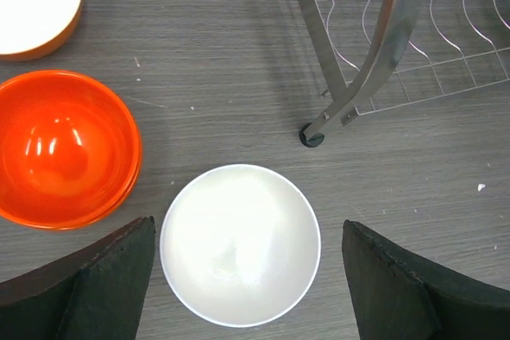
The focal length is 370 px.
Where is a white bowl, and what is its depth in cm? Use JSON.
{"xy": [240, 244], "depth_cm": 31.6}
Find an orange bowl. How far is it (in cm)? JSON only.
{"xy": [52, 147], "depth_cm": 27.8}
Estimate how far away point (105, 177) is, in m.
0.28
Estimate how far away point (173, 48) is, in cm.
35.4
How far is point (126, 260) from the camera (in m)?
0.11
